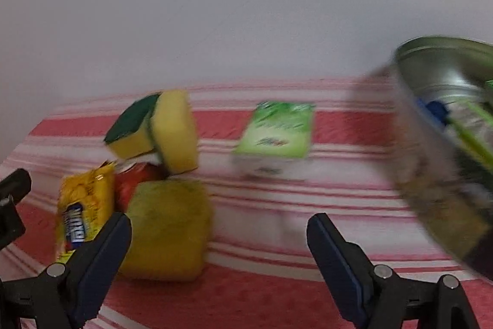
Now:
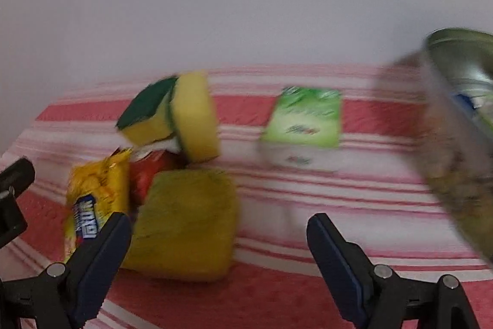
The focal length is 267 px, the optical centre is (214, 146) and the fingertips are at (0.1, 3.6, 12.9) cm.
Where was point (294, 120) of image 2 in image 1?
[265, 133]
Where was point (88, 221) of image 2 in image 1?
[76, 227]
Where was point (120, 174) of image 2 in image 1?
[105, 184]
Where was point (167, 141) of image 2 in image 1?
[150, 155]
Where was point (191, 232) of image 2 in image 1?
[167, 236]
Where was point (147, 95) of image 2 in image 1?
[132, 112]
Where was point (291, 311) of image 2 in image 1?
[259, 310]
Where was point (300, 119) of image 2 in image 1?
[271, 132]
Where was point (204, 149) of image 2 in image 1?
[184, 162]
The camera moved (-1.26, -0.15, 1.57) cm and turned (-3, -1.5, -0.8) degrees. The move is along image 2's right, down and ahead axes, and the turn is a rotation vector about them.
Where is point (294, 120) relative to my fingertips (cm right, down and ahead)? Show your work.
In image 1: (265, 133)
Lens distortion: too large to triangulate
Depth ≈ 17.9 cm
Right of the camera ≈ 5.6 cm
Down from the camera ≈ -1.8 cm
From the fingertips = (right, down, depth) − fingertips = (5.6, -1.8, 17.9) − (0.1, 3.6, 12.9) = (5.5, -5.4, 5.0) cm
Between the fingers? no
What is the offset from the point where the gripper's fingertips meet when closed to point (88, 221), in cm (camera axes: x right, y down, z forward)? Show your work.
In image 1: (76, 227)
Lens distortion: too large to triangulate
Depth ≈ 15.1 cm
Right of the camera ≈ -8.0 cm
Down from the camera ≈ 4.8 cm
From the fingertips = (right, down, depth) − fingertips = (-8.0, 4.8, 15.1) − (0.1, 3.6, 12.9) = (-8.1, 1.2, 2.2) cm
Between the fingers? no
